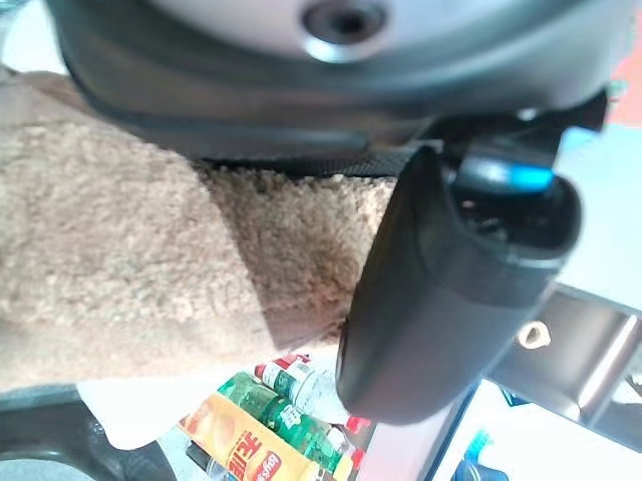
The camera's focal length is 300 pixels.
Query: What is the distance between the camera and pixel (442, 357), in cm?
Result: The camera is 6 cm from pixel (442, 357).
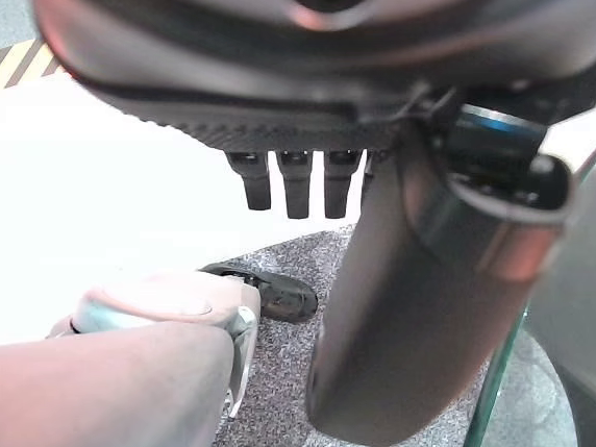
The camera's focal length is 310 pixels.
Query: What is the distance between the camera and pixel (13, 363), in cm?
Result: The camera is 11 cm from pixel (13, 363).
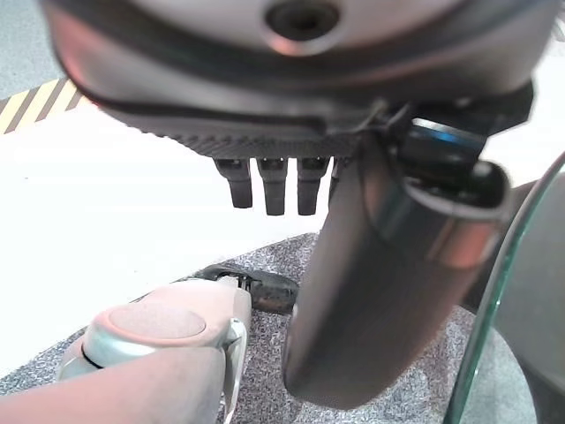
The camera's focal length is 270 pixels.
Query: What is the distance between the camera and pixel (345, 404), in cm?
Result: The camera is 8 cm from pixel (345, 404).
